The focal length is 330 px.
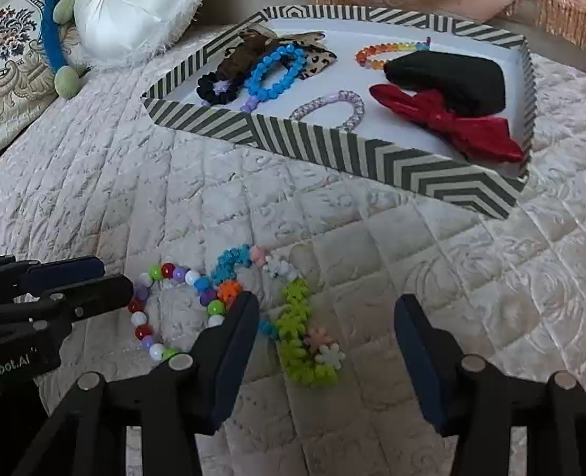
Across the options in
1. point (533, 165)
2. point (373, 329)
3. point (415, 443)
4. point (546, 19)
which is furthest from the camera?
point (546, 19)

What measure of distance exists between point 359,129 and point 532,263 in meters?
0.152

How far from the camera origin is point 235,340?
0.092m

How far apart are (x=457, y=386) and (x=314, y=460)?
0.085 metres

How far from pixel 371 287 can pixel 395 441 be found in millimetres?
79

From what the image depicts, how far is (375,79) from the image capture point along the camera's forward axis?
0.862 ft

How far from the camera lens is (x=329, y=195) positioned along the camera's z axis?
0.668 ft

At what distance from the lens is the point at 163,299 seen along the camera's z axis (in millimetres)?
182

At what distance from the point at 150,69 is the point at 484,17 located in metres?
0.472

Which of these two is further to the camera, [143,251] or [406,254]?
[143,251]

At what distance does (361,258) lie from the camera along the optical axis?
0.571ft

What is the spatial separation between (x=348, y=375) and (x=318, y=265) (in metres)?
0.063

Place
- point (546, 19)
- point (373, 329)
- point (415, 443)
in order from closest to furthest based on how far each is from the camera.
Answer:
point (415, 443) < point (373, 329) < point (546, 19)

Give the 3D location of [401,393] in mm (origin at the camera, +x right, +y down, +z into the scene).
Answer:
(47, 71, 129)

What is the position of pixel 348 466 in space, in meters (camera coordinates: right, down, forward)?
(0.021, 0.100, 0.114)

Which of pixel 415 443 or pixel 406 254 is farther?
pixel 406 254

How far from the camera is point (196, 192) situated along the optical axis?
0.232 metres

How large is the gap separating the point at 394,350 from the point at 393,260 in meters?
0.050

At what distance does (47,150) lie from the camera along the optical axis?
0.365m

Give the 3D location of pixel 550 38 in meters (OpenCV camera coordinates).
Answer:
(0.289, -0.225, 0.227)

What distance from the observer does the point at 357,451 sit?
117 millimetres

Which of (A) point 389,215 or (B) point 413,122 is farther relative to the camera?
(B) point 413,122

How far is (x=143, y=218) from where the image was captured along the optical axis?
0.746ft
